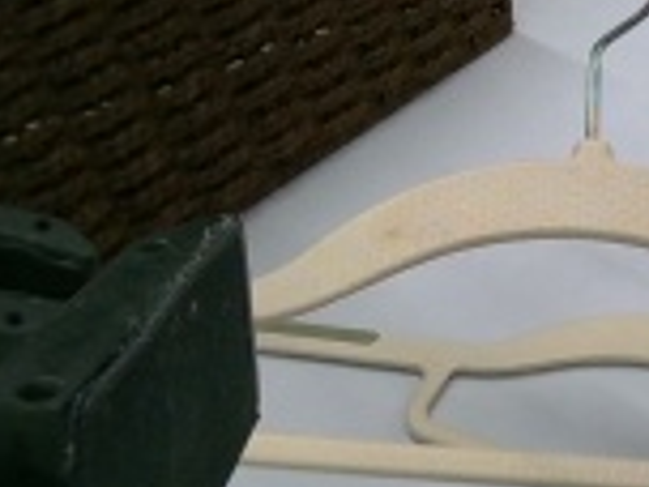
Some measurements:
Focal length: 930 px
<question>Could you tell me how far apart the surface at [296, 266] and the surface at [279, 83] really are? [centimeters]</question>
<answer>About 17.6 cm apart.</answer>
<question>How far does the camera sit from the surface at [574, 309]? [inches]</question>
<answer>That's 11.5 in.</answer>
